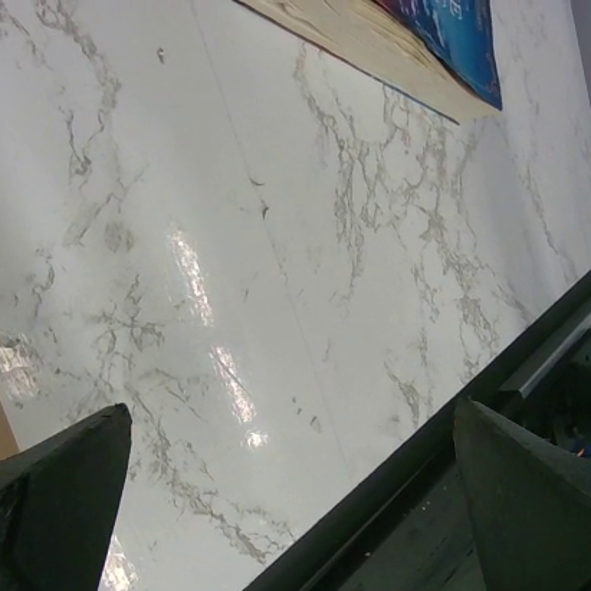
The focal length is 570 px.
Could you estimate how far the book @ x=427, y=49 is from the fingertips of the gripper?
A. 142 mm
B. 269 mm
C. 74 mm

B.

